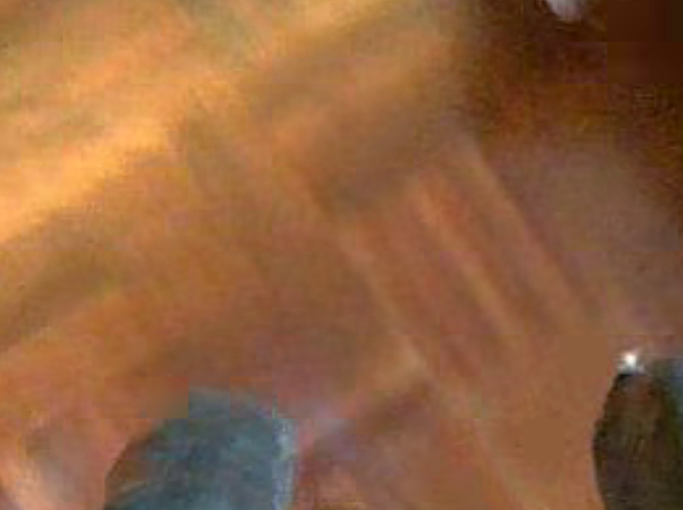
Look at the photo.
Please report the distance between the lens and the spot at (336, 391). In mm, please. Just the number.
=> 669
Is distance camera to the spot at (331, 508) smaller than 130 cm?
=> Yes
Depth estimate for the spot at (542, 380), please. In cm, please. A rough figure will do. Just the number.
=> 66
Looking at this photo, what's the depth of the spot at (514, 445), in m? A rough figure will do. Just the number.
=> 0.66
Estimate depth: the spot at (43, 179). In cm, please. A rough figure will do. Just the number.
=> 70
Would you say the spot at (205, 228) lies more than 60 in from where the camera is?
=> No
